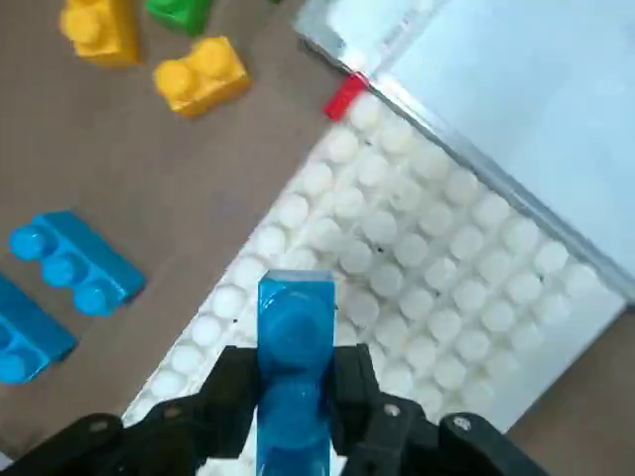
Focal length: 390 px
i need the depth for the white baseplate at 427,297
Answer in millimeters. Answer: It's 313 millimeters away.
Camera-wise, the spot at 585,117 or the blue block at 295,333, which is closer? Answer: The blue block at 295,333 is nearer the lens.
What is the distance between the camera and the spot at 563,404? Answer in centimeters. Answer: About 35.9 centimeters.
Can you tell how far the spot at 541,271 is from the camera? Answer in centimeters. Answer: Roughly 31.1 centimeters from the viewpoint.
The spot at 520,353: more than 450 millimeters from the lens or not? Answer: No
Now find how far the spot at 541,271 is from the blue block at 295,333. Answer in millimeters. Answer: Around 264 millimeters, point to point.
